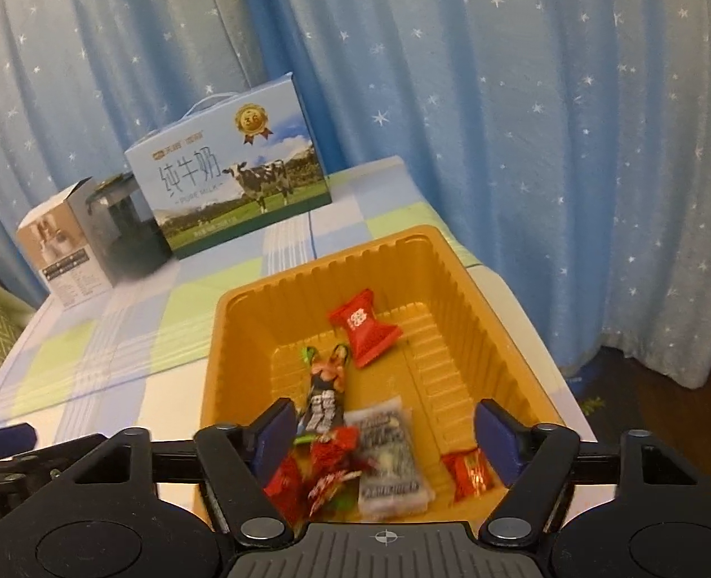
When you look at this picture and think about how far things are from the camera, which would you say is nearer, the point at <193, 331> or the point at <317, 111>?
The point at <193, 331>.

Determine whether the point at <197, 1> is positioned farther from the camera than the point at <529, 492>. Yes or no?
Yes.

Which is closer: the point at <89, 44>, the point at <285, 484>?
The point at <285, 484>.

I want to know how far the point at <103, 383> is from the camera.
About 45.0 cm.

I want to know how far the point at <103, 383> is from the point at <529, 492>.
About 52.4 cm.

